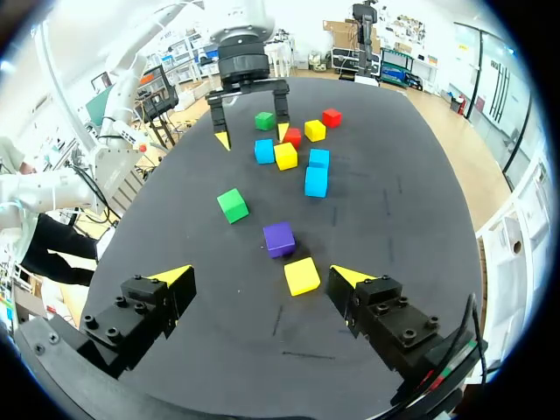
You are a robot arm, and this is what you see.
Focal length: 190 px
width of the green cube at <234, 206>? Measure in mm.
32mm
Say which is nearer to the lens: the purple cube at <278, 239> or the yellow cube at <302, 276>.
The yellow cube
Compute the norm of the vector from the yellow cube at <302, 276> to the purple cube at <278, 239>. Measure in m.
0.048m
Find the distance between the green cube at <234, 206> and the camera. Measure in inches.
9.2in
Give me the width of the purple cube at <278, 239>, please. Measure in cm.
3.0cm
